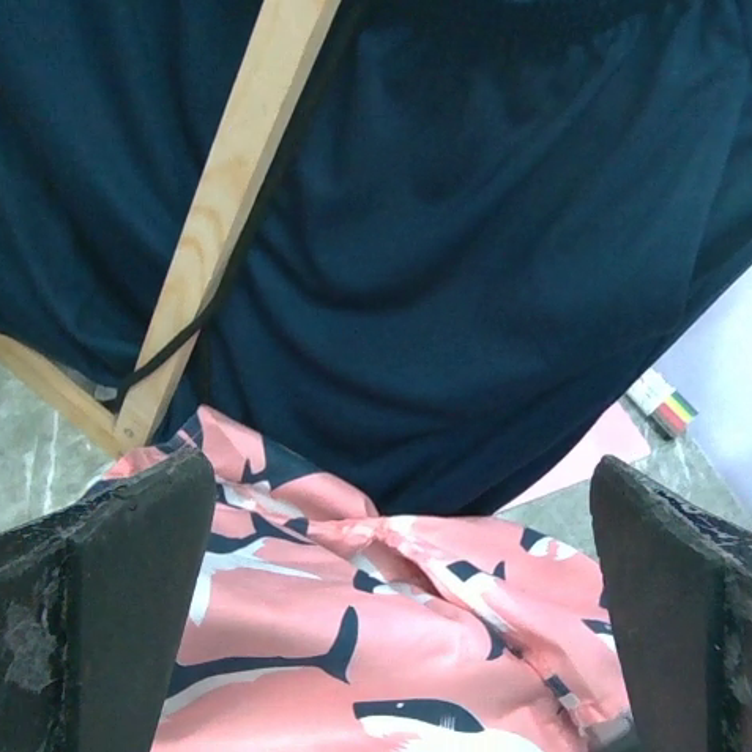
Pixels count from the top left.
camera range to the shorts at (393, 615): 0.355m
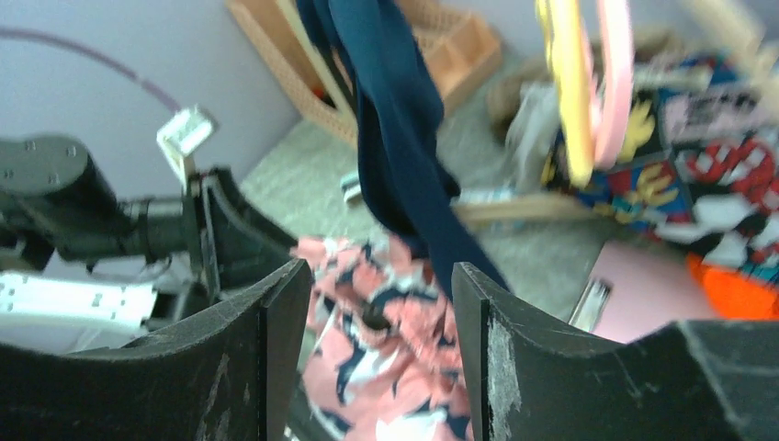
camera range to the shorts at (386, 368): 0.475m
